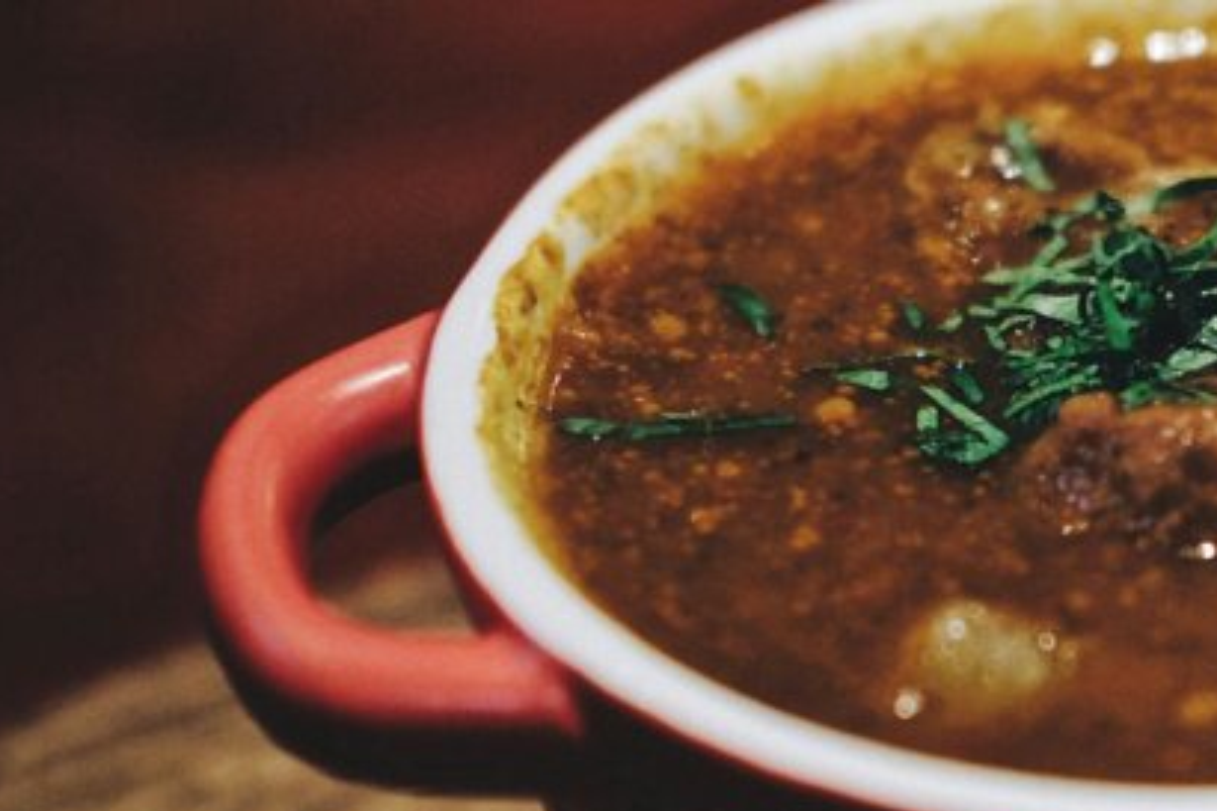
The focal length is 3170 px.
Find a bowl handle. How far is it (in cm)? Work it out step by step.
Position in the image: (327, 649)
Edge pixels: (268, 393), (452, 785)
Size in the image = sqrt((452 - 268)^2 + (785 - 393)^2) = 433 px
True size ≈ 2.8 cm
Distance from the camera = focal length * true size / size in the image = 3170 * 2.8 / 433 = 20.5 cm
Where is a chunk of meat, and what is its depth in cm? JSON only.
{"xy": [1179, 476], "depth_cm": 22.8}
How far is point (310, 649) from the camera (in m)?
0.207
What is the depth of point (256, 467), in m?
0.220
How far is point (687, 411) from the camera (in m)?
0.245
